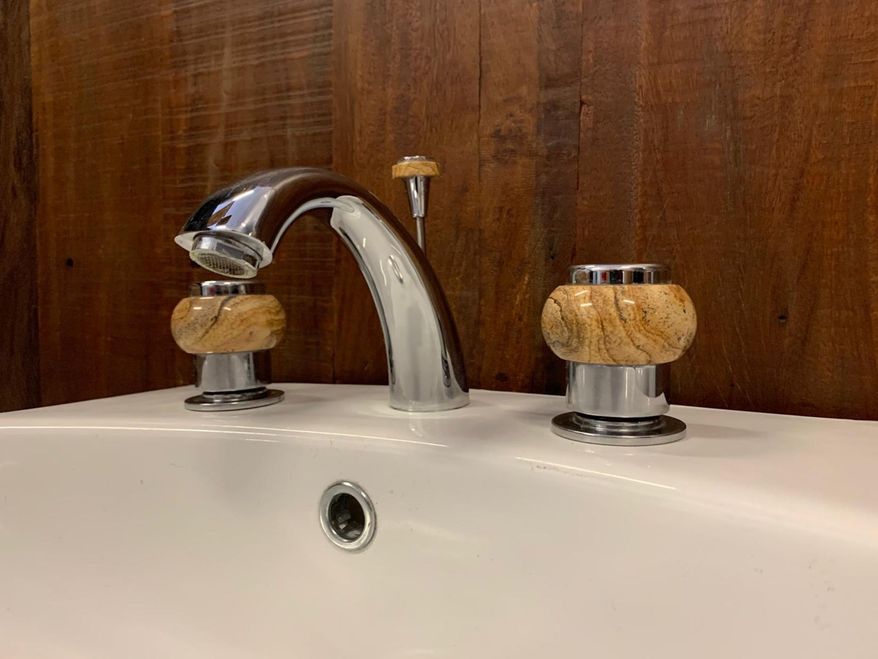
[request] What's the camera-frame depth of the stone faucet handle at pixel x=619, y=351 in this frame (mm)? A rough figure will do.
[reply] 336mm
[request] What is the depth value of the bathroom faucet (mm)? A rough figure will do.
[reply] 409mm
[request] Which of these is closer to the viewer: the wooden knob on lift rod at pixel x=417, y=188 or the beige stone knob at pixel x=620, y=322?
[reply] The beige stone knob
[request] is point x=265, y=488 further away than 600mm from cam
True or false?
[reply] False
